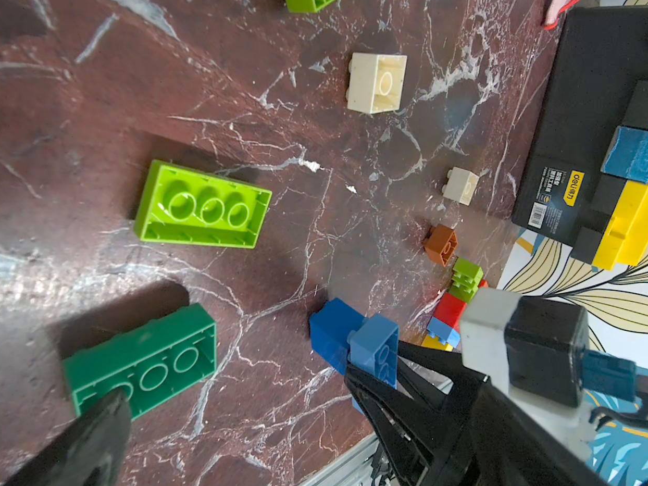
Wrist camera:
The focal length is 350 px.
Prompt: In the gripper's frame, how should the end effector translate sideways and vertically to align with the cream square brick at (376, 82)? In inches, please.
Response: The gripper should go 1.8 inches right and 2.1 inches up.

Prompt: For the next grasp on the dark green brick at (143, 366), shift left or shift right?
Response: Left!

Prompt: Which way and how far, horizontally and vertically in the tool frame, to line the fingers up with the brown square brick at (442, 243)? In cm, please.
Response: You'd move 15.3 centimeters right and 12.0 centimeters down.

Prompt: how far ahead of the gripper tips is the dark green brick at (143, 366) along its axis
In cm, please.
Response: 5.0 centimeters or so.

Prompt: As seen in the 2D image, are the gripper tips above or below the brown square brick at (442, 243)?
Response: The gripper tips appear below the brown square brick at (442, 243) in the 2D image.

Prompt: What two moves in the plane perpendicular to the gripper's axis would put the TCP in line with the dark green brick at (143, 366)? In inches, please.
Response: The sideways and vertical offset from the gripper's axis to the dark green brick at (143, 366) is 2.9 inches left and 1.9 inches down.

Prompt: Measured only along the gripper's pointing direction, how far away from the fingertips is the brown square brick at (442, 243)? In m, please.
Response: Around 0.258 meters forward.

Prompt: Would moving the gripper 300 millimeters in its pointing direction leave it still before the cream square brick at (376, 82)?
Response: no

